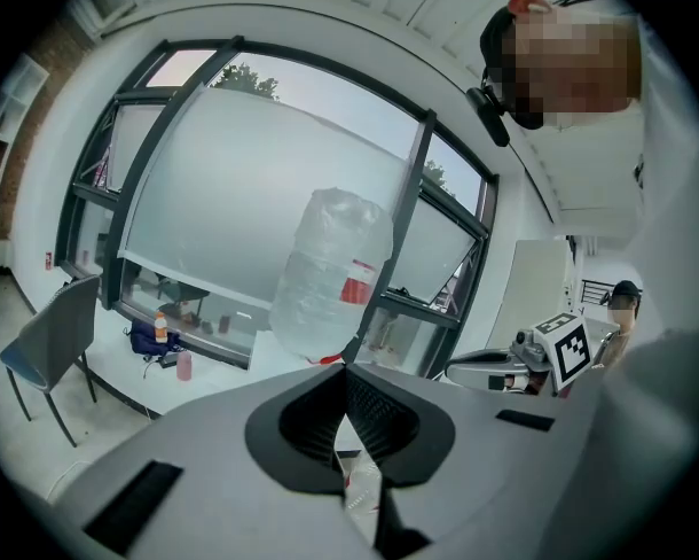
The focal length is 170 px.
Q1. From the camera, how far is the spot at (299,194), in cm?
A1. Roughly 90.3 centimeters.

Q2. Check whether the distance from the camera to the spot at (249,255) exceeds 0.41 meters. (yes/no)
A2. Yes.

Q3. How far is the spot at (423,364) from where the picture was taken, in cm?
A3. 155.7 centimeters or so.

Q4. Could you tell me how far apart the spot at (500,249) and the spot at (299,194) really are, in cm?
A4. Somewhere around 161.1 centimeters.

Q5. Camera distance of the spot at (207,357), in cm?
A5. The depth is 80.8 centimeters.

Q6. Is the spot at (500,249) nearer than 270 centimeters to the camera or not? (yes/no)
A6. Yes.

